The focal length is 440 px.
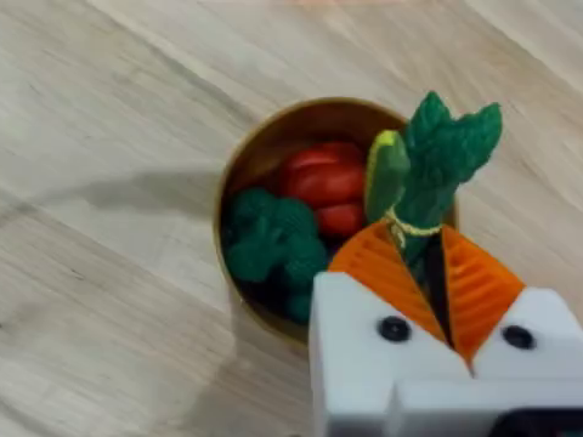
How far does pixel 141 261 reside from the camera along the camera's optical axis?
1.006 ft

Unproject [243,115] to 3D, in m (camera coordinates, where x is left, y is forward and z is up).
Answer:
(0.035, 0.328, 0.076)

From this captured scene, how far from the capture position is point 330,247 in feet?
0.939

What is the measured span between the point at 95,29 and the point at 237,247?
19.4cm

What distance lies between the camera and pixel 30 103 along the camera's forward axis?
0.978 ft

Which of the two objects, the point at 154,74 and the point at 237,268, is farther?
the point at 154,74

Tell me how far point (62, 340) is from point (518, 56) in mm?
424

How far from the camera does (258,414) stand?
1.044ft

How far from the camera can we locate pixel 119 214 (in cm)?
30.6

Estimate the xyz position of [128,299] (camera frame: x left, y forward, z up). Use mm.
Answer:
(111, 303, -55)

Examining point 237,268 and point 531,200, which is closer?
point 237,268

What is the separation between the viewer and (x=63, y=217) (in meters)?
0.298

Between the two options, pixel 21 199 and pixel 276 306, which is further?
pixel 21 199

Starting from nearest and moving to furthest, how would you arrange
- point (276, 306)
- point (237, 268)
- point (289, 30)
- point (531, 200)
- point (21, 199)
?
point (237, 268) → point (276, 306) → point (21, 199) → point (289, 30) → point (531, 200)

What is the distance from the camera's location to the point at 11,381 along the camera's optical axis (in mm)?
286

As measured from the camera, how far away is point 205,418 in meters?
0.310

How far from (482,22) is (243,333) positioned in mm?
327

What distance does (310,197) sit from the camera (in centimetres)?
27.5

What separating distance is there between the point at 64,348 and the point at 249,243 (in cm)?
15.5

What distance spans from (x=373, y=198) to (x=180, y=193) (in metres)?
0.140

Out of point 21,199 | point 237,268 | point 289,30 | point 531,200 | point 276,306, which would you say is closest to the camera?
point 237,268

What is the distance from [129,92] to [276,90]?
4.12 inches

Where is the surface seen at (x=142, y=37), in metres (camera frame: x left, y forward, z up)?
(0.105, 0.317, 0.129)
